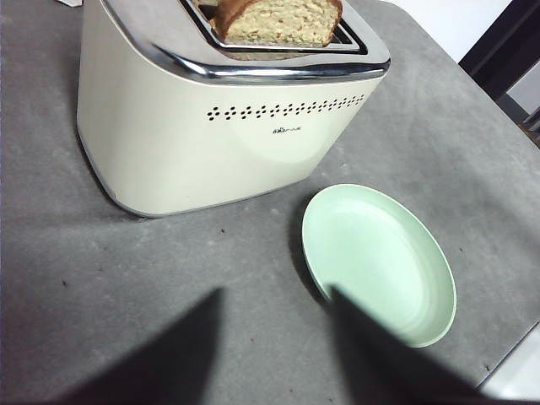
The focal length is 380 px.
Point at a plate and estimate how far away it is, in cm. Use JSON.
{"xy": [368, 248], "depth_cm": 46.4}
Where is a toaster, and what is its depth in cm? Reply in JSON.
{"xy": [194, 121], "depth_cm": 26.2}
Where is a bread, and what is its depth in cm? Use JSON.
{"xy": [293, 23], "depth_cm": 27.6}
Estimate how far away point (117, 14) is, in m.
0.23
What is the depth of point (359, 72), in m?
0.32
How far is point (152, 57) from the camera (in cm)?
22.9
